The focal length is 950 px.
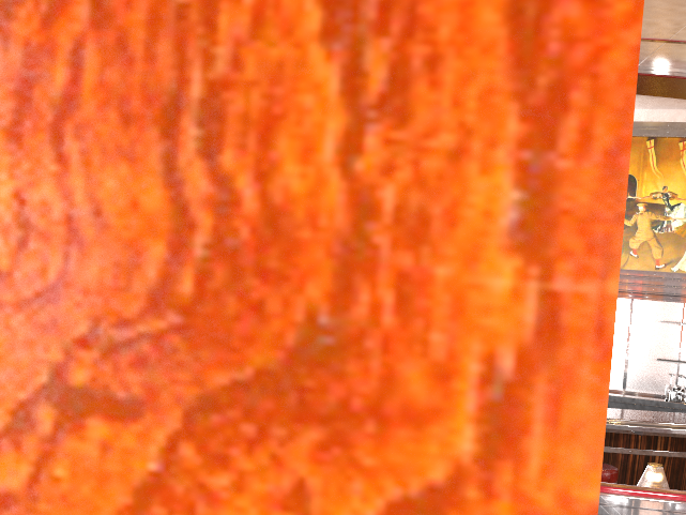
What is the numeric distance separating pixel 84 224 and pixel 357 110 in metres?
0.15

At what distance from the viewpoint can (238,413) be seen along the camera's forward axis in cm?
45

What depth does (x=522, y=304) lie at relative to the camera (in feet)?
1.40

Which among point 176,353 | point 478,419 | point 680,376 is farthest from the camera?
point 680,376

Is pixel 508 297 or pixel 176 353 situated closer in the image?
pixel 508 297

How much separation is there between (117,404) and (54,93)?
158 mm

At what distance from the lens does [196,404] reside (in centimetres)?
46

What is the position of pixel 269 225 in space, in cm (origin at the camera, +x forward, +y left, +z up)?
(45, 4, 2)

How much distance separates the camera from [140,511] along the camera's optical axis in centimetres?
46

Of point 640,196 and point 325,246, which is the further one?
point 640,196

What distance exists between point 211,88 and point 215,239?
0.07 m

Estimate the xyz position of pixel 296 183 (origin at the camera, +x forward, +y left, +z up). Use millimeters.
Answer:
(452, 22, 35)

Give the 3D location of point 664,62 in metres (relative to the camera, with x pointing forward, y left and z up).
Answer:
(6.88, -2.29, 1.39)

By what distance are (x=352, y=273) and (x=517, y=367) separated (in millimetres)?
87

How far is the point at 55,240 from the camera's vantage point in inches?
18.7

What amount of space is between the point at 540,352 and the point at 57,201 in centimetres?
25

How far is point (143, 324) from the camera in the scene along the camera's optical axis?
18.3 inches

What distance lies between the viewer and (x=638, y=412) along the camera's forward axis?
724 cm

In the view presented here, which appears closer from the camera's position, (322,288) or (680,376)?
(322,288)

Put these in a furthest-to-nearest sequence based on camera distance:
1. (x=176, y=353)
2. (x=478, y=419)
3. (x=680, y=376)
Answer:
(x=680, y=376), (x=176, y=353), (x=478, y=419)

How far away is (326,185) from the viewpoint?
45cm

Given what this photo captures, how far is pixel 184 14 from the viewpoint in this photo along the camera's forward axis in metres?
0.47

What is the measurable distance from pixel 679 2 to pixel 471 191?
563 cm
